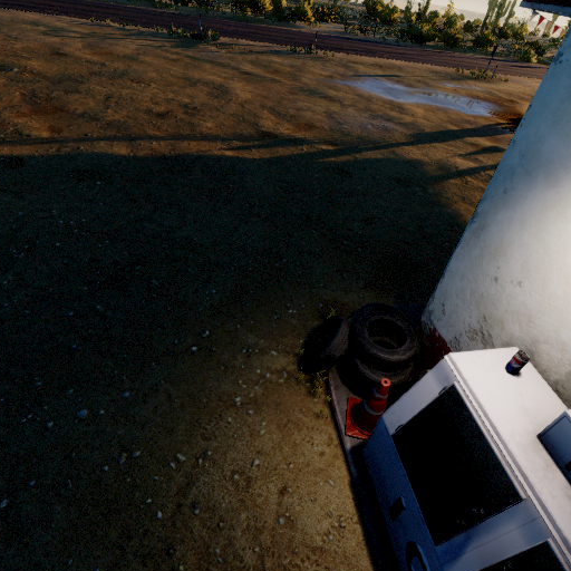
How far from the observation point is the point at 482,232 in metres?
2.99

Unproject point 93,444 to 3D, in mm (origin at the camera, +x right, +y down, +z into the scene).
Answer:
(-1801, 1485, 3569)

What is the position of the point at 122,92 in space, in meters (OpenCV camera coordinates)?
(-5.23, -6.26, 11.45)

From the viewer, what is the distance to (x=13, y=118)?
907 cm

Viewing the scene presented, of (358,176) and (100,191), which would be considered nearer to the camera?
(100,191)

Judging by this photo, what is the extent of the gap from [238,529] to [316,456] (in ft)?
2.92

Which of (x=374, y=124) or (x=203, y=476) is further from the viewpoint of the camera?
(x=374, y=124)

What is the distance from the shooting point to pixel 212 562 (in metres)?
2.95

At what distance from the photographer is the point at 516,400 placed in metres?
2.32

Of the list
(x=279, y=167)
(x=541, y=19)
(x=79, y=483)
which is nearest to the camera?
(x=79, y=483)

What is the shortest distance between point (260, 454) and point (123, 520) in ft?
3.96

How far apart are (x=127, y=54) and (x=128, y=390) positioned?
16.5 m

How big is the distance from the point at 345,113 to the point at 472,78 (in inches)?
591

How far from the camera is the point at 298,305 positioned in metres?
5.11

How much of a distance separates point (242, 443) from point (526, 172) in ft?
11.2

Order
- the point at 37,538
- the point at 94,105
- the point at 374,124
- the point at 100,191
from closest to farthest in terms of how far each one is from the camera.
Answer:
the point at 37,538
the point at 100,191
the point at 94,105
the point at 374,124

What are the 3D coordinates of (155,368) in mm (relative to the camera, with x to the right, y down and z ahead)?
(-1480, 940, 4262)

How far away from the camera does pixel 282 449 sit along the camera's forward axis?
140 inches

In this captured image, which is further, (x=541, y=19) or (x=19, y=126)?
(x=541, y=19)

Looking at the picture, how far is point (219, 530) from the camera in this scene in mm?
3100

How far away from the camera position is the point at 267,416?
12.5 feet

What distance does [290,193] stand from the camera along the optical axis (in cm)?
774

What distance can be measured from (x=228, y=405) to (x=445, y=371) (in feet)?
7.54
